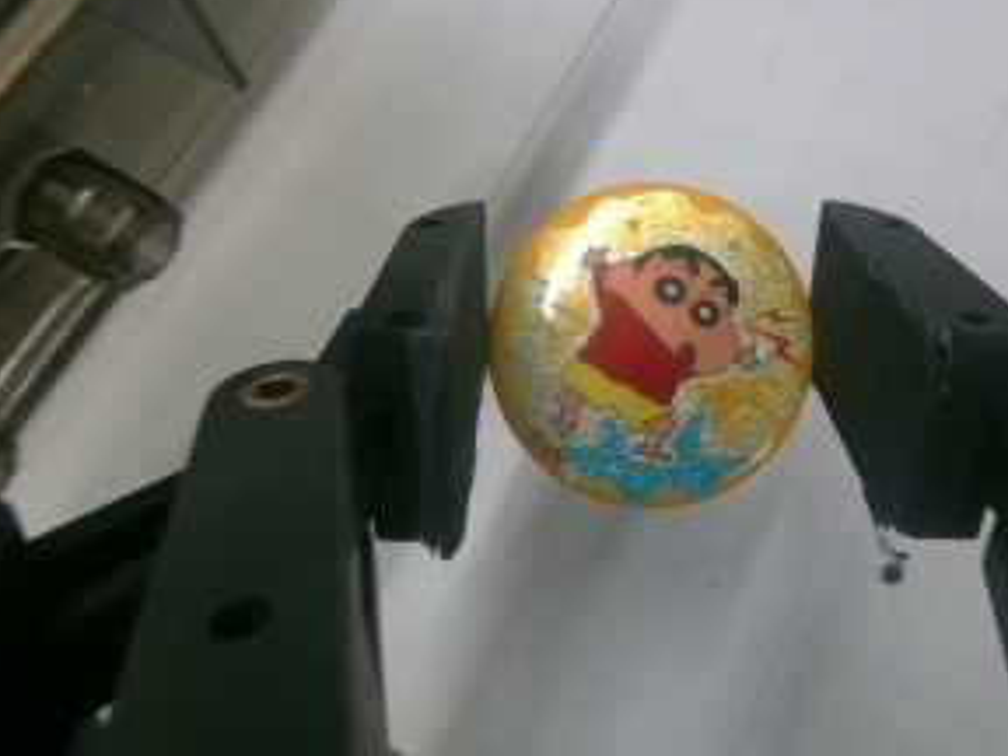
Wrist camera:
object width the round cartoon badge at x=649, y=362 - 4.1 cm
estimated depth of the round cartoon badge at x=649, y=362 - 9.3 cm
